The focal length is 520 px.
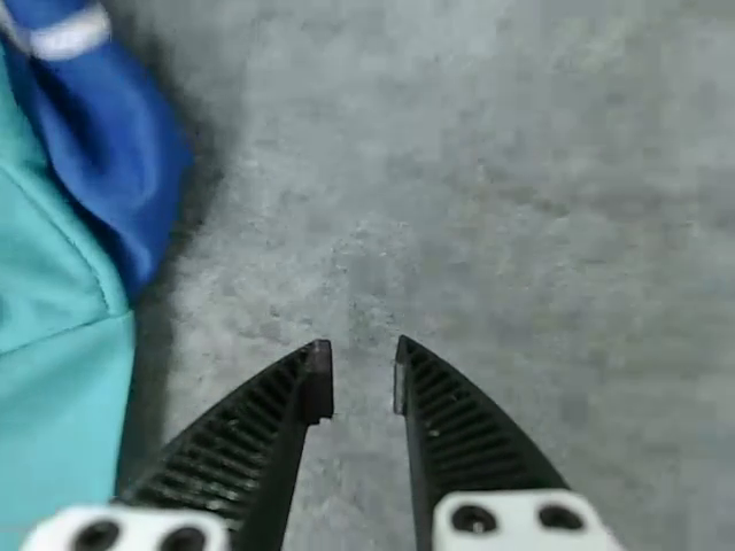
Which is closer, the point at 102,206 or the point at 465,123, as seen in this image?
the point at 102,206

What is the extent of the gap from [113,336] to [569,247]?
0.118 metres

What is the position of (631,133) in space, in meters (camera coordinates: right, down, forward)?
(0.073, -0.036, 0.139)

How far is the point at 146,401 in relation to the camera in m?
0.141

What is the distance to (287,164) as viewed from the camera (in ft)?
0.443

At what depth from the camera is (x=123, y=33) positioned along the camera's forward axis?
128 millimetres

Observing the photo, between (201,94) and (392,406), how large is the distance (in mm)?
96

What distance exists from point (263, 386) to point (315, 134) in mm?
65

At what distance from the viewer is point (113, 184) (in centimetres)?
11.0

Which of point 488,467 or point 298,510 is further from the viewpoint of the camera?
point 298,510

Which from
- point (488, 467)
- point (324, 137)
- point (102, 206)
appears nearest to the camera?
point (488, 467)

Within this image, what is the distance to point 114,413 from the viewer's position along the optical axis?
0.126 m

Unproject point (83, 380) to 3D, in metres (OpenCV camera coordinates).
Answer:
(-0.063, 0.025, 0.121)

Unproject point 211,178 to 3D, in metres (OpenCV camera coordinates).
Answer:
(-0.037, -0.024, 0.134)

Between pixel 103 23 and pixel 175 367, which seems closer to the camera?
pixel 103 23

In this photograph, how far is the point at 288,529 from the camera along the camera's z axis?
14.8cm

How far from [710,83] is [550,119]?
0.045m

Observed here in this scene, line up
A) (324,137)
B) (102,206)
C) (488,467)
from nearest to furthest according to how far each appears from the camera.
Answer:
(488,467)
(102,206)
(324,137)

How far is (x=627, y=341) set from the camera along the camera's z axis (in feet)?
0.485

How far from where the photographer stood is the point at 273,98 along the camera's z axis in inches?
5.21

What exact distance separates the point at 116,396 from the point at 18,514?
4.0 cm

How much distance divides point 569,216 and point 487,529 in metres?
0.093

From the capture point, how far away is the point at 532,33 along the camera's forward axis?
134 millimetres
